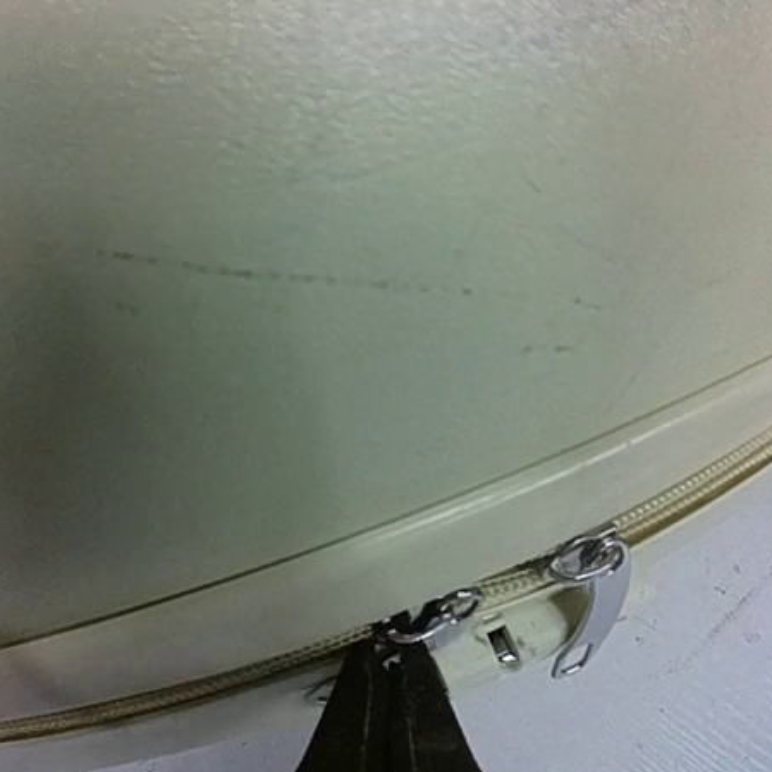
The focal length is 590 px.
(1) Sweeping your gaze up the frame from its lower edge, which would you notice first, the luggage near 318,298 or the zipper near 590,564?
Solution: The zipper
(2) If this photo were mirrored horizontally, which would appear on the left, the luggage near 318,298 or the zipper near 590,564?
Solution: The zipper
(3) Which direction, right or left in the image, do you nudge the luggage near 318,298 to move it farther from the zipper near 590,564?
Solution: Left
